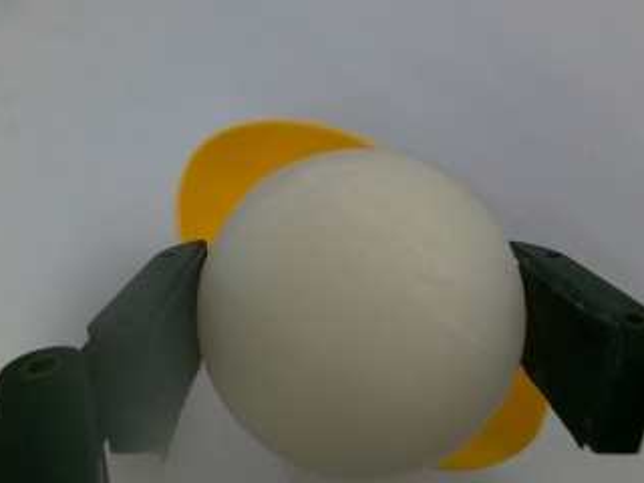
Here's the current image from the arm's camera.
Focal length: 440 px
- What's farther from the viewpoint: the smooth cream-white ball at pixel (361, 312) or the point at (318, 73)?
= point at (318, 73)
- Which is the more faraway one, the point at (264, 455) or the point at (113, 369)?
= point at (264, 455)
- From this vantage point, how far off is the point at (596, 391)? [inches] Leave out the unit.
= 2.7
